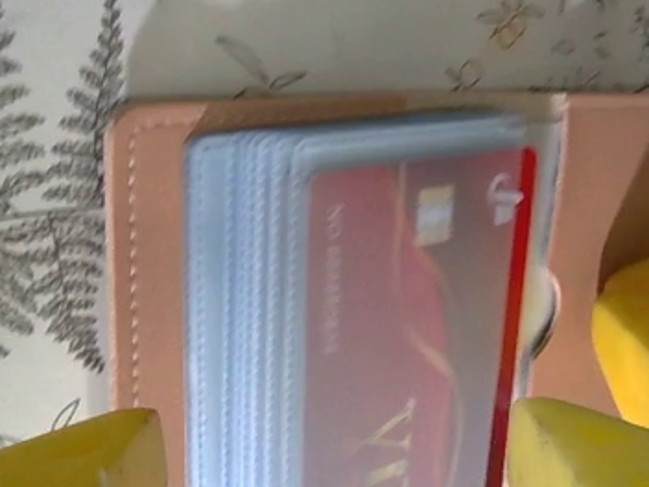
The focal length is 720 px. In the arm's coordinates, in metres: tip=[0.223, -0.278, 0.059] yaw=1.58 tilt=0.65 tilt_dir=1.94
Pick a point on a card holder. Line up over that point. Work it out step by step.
Card holder: pixel (142, 285)
Going straight down, the gripper lands at: (222, 347)
Error right in the picture ≈ -0.010 m
Error up in the picture ≈ 0.012 m
Picture right, in the arm's axes = (cos(yaw), sin(yaw)) = (cos(1.58), sin(1.58)) = (-0.009, 1.000)
Picture up, in the arm's axes = (-sin(yaw), cos(yaw)) = (-1.000, -0.009)
Move = error right × picture right + error up × picture up = -0.010 × (-0.009, 1.000) + 0.012 × (-1.000, -0.009) = (-0.012, -0.010) m
Goal = tip + move = (0.223, -0.278) + (-0.012, -0.010) = (0.211, -0.288) m
Length of the move = √((-0.012)² + (-0.010)²) = 0.016 m
Lined up before moving (within 0.02 m)? 0.016 < 0.02, so yes
